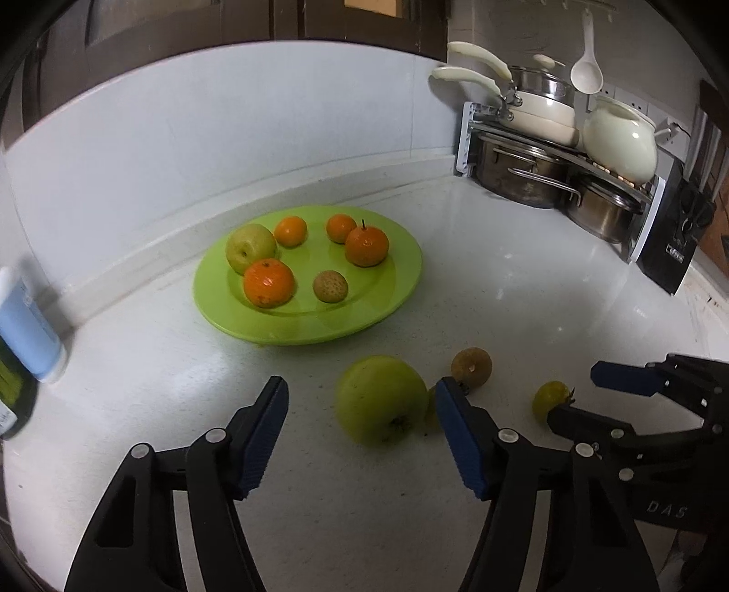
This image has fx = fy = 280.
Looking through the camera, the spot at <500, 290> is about 25.4 cm away.
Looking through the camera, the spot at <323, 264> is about 27.3 cm away.
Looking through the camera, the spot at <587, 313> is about 23.1 cm away.
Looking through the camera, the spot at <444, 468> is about 13.9 cm away.
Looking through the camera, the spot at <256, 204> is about 31.7 cm away.
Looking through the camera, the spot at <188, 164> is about 24.2 cm away.
